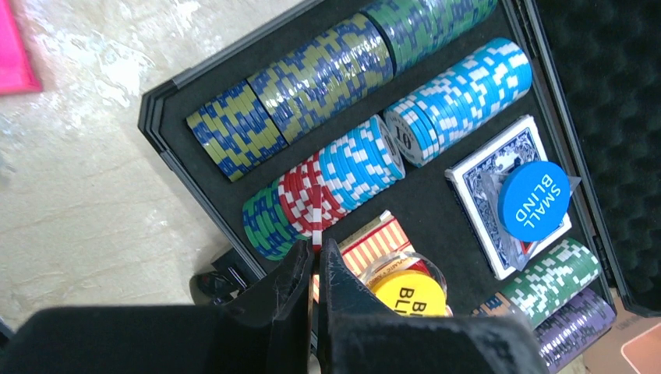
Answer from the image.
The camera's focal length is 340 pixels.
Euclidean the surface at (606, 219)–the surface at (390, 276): 7.6 inches
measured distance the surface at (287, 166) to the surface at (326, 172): 0.9 inches
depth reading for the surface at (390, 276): 7.3 inches
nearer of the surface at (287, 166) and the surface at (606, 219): the surface at (287, 166)
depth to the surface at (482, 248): 8.8 inches
